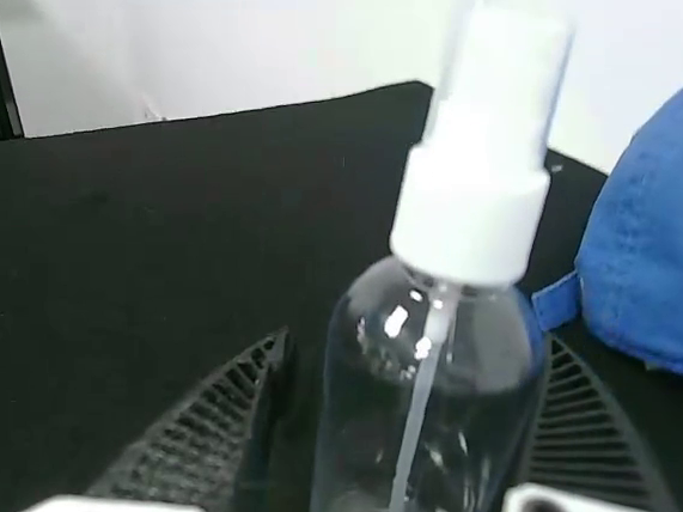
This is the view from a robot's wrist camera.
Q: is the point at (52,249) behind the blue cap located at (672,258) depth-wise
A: yes
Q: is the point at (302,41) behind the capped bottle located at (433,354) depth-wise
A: yes
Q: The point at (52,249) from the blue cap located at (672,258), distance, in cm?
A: approx. 25.9 cm
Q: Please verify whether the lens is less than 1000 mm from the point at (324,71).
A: yes
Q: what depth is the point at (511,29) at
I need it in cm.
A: approx. 8.1 cm
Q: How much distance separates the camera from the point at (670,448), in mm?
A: approx. 185 mm
